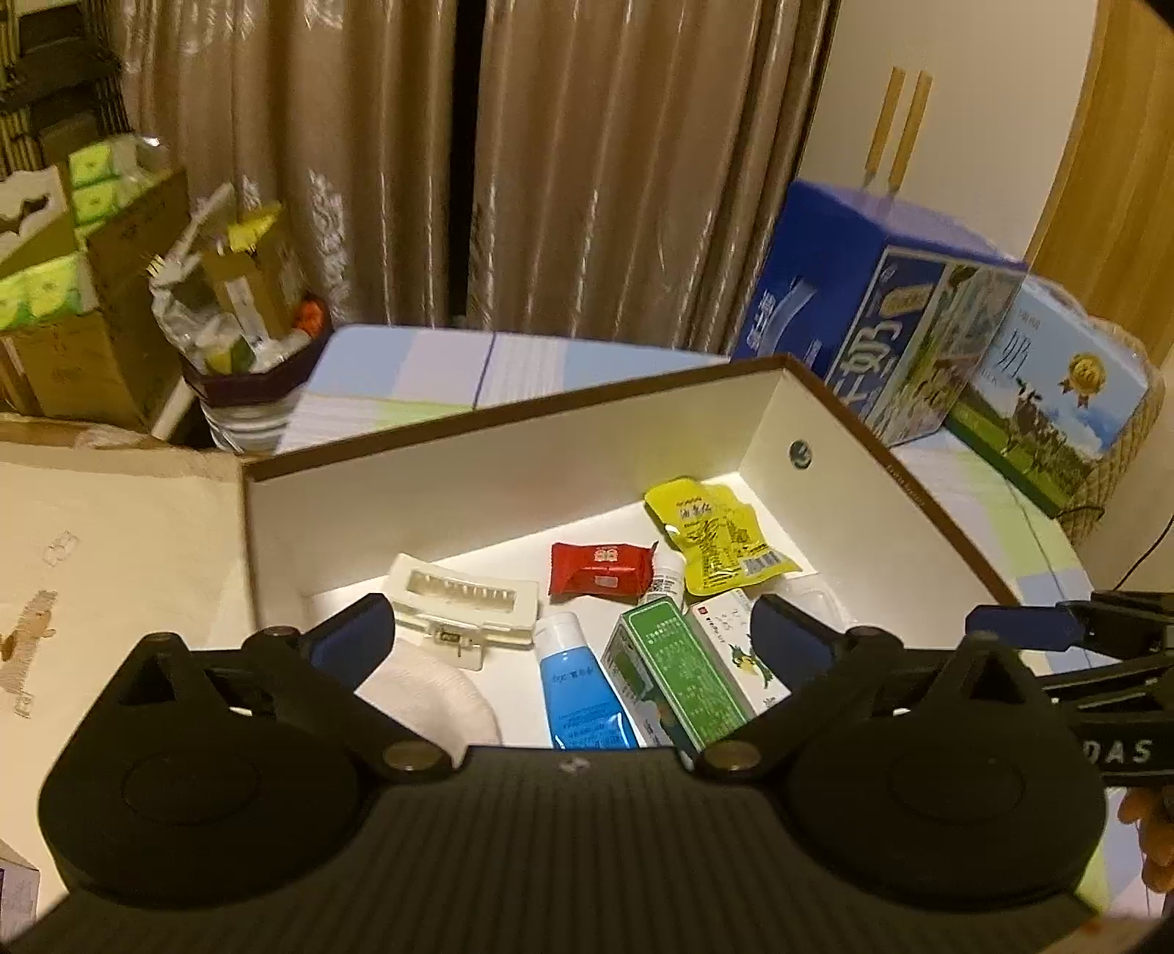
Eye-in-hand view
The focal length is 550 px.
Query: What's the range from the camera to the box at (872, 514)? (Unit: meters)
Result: roughly 0.312 m
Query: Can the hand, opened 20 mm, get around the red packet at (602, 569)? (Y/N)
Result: N
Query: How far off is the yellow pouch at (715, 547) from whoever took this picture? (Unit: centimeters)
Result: roughly 34.9 cm
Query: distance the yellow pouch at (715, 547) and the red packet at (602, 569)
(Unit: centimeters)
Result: roughly 8.3 cm
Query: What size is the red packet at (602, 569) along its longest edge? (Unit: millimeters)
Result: roughly 61 mm
